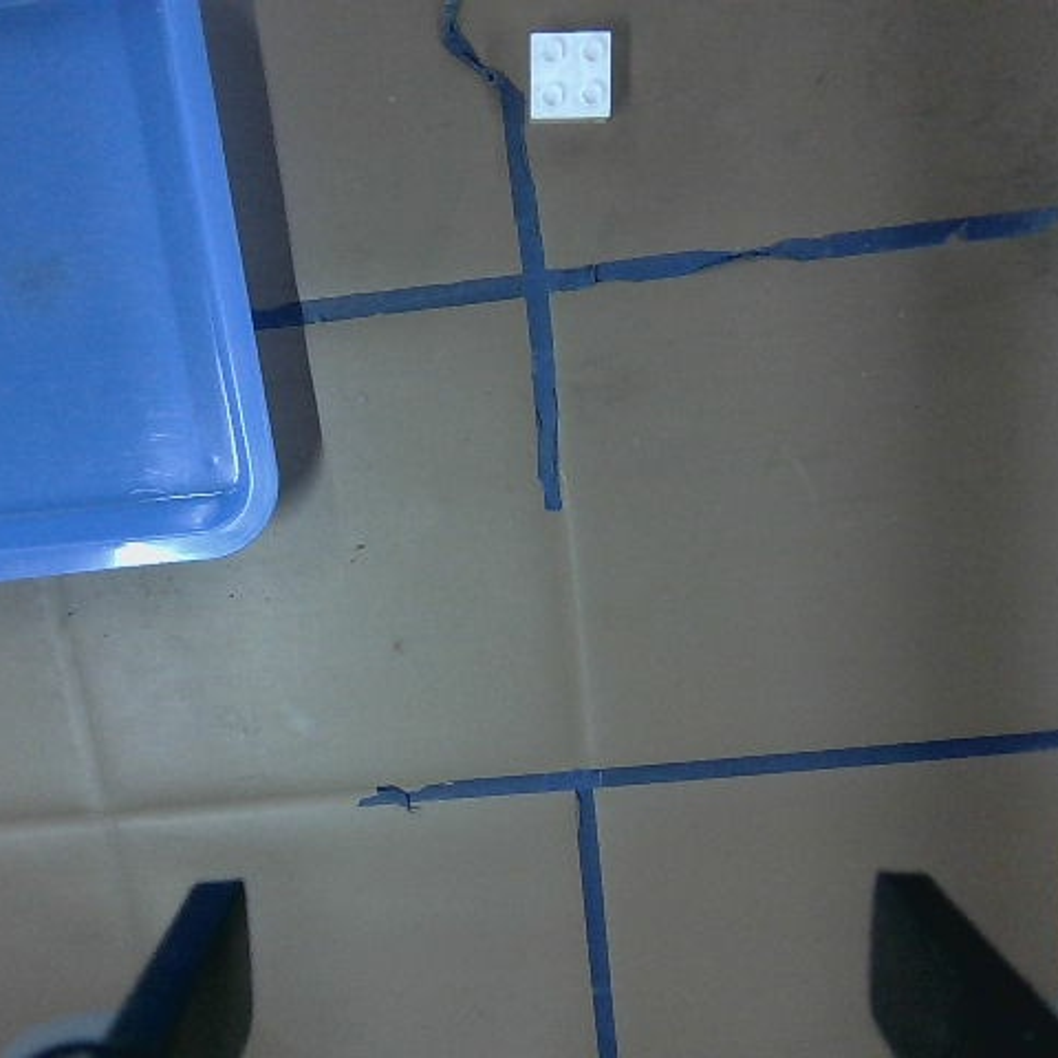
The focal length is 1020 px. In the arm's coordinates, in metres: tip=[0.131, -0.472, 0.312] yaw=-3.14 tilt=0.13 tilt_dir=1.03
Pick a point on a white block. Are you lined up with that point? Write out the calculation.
White block: at (569, 78)
Where the gripper would land: (552, 515)
Gap right in the picture ≈ 0.007 m
Gap up in the picture ≈ 0.183 m
Picture right, in the arm's axes = (cos(yaw), sin(yaw)) = (cos(-3.14), sin(-3.14)) = (-1.000, -0.002)
Picture up, in the arm's axes = (-sin(yaw), cos(yaw)) = (0.002, -1.000)
Move = gap right · picture right + gap up · picture up = 0.007 · (-1.000, -0.002) + 0.183 · (0.002, -1.000) = (-0.007, -0.183) m
Target = tip + move = (0.131, -0.472) + (-0.007, -0.183) = (0.124, -0.655) m
Distance to move = √((-0.007)² + (-0.183)²) = 0.183 m
Lined up (within 0.02 m)? 0.183 ≥ 0.02, so no
